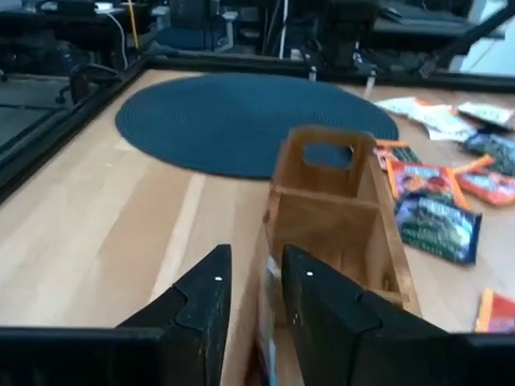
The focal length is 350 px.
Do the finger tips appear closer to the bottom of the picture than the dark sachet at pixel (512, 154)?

Yes

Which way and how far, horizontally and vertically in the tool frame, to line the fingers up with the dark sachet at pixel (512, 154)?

32.3 cm to the right, then 3.5 cm down

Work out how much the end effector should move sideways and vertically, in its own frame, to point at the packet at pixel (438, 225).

16.3 cm to the right, then 6.3 cm down

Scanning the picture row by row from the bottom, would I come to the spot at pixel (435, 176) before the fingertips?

No

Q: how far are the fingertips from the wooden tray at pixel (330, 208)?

About 13.6 cm

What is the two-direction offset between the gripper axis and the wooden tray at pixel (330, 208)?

6.0 cm to the right, then 3.1 cm down

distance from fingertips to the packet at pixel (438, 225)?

About 23.7 cm

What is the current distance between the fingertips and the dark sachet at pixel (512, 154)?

About 44.1 cm

